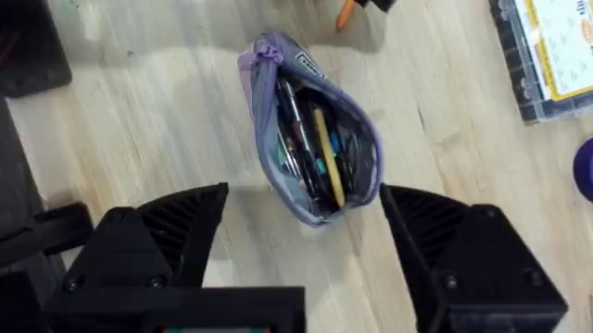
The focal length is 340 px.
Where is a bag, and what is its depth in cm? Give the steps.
Pixel: (274, 55)
Edge pixels: (259, 152), (350, 98)
Span in the image = sqrt((350 - 259)^2 + (152 - 98)^2) = 106 px
Actual span ≈ 10.1 cm
Depth = focal length * actual span / span in the image = 340 * 10.1 / 106 = 32.4 cm
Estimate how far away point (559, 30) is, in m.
0.419
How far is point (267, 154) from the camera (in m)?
0.321
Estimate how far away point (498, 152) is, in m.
0.448
